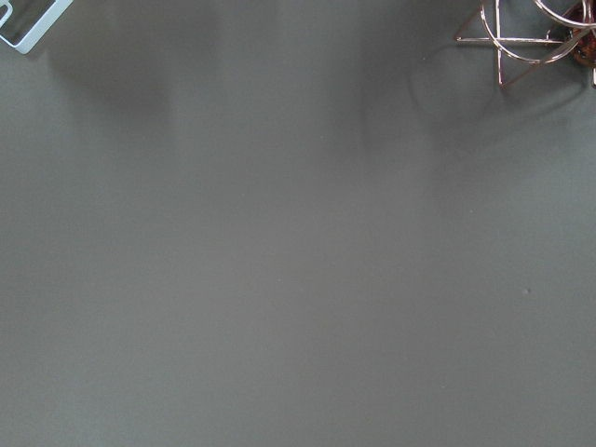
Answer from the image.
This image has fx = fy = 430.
Estimate the real-world distance between the spot at (x=80, y=345) and the spot at (x=450, y=86). Measure in mm. A rough figure will do. Answer: About 399 mm.
Report the depth value at the spot at (x=164, y=142). Measure in mm. A rough figure will do. Answer: About 381 mm.
The spot at (x=450, y=86): more than 500 mm from the lens or not? Answer: No.
Straight-line distance, the spot at (x=136, y=371) to the spot at (x=26, y=102), in mm? A rough figure will do. Answer: About 253 mm.
what's the real distance the spot at (x=164, y=142) to the spot at (x=160, y=36)
Measure in mm. A rough figure will do. Answer: About 95 mm.
More than 900 mm between the camera and the spot at (x=136, y=371)? Answer: No.
Is the spot at (x=26, y=102) more than 700 mm from where the picture was taken? Answer: No.
How far does the camera sit from the spot at (x=80, y=345), in mm? A rough figure will do. Answer: About 371 mm.
